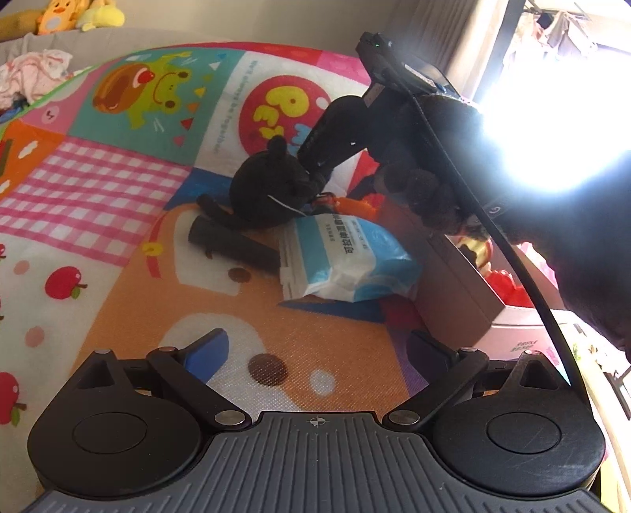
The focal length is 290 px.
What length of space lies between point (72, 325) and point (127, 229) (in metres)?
0.10

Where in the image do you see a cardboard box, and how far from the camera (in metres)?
[453, 284], 0.212 metres

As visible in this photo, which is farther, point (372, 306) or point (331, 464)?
point (372, 306)

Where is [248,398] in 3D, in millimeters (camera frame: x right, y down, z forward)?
(-35, 71, 138)

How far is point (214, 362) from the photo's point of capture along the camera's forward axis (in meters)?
0.11

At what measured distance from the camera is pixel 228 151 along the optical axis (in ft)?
1.10

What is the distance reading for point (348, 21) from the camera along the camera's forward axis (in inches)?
35.23

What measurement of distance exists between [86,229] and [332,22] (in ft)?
3.92

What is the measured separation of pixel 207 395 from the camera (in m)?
0.07

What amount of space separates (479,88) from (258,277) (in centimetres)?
75.6

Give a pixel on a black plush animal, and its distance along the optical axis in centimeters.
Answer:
(268, 189), 24.0 centimeters

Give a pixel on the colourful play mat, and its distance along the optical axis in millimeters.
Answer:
[118,189], 241 millimeters

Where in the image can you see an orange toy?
(355, 205)

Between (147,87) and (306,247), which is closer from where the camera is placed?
(306,247)

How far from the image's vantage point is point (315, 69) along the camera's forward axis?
1.133ft

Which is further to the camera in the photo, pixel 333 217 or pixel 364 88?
pixel 364 88

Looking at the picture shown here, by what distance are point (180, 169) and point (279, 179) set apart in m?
0.15

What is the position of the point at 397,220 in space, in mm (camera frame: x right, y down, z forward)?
(81, -40, 286)

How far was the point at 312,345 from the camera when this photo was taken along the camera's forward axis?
18.4 cm

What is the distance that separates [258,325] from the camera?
0.594ft

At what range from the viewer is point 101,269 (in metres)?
0.16
